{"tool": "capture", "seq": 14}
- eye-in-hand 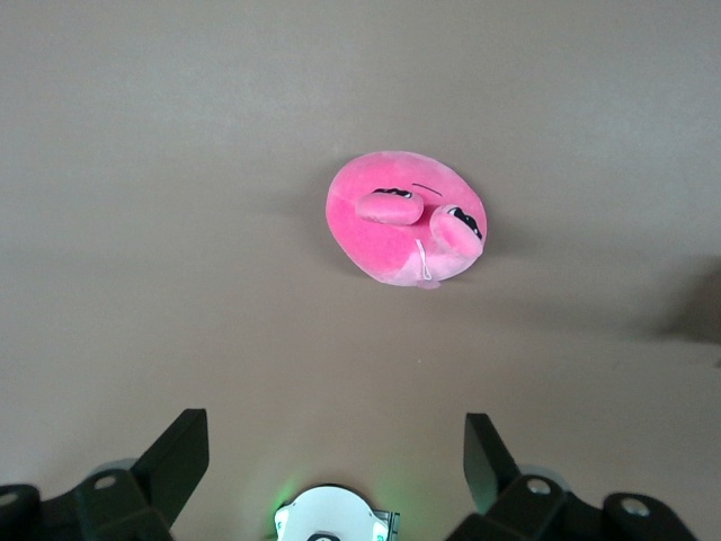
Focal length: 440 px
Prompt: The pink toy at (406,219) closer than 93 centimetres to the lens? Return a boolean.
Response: true

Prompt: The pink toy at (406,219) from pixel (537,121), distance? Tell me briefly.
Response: Close to 25.3 centimetres.

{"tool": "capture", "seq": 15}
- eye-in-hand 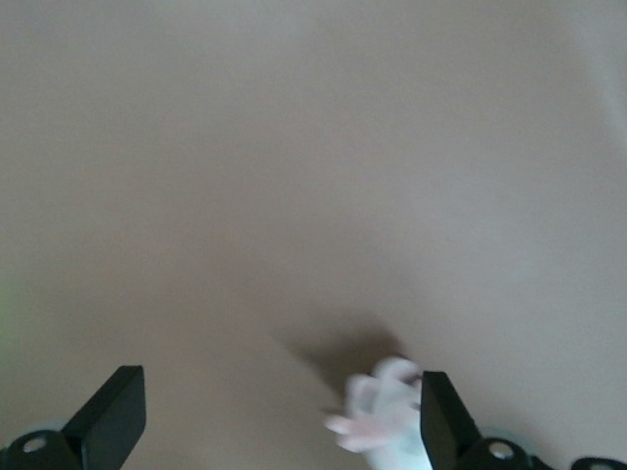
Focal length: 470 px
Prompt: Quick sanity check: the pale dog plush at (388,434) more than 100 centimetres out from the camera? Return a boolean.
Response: false

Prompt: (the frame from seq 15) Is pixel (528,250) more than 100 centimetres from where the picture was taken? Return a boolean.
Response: false

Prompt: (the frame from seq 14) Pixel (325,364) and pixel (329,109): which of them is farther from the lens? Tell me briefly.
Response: Pixel (325,364) lies farther out.

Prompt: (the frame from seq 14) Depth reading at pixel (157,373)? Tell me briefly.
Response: I'd say 66.5 centimetres.

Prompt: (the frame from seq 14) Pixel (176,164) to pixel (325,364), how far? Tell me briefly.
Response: About 34.2 centimetres apart.

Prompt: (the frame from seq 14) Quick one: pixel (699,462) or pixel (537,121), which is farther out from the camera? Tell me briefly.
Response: That's pixel (699,462).

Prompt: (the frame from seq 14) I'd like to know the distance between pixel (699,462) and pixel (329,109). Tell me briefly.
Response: About 71.0 centimetres apart.

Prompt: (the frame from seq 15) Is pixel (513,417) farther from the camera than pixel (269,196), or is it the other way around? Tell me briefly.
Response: Looks like pixel (513,417).

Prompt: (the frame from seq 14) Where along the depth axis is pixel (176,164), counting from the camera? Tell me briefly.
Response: Estimated at 57.6 centimetres.

